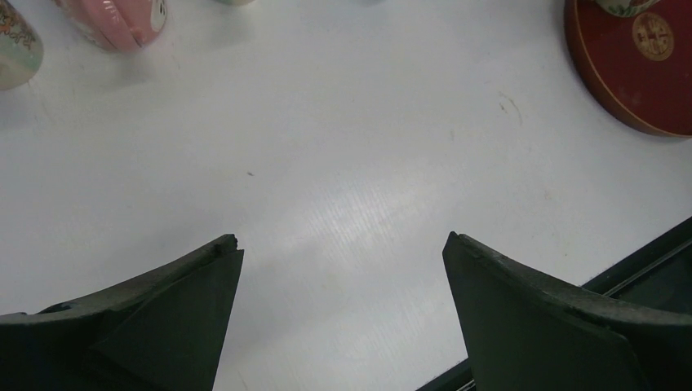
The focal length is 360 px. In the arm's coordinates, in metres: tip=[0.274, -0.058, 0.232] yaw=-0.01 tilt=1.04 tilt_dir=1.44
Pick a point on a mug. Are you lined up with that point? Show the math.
Mug: pixel (20, 41)
Spot straight below the gripper: (307, 248)
Error right in the picture ≈ -0.251 m
Error up in the picture ≈ 0.173 m
Picture right, in the arm's axes = (cos(yaw), sin(yaw)) = (cos(-0.01), sin(-0.01)) = (1.000, -0.010)
Picture up, in the arm's axes = (-sin(yaw), cos(yaw)) = (0.010, 1.000)
Move = error right × picture right + error up × picture up = -0.251 × (1.000, -0.010) + 0.173 × (0.010, 1.000) = (-0.249, 0.176) m
Target = tip + move = (0.274, -0.058) + (-0.249, 0.176) = (0.025, 0.118) m
Distance to move = √((-0.249)² + 0.176²) = 0.305 m
Lined up (within 0.02 m)? 0.305 ≥ 0.02, so no
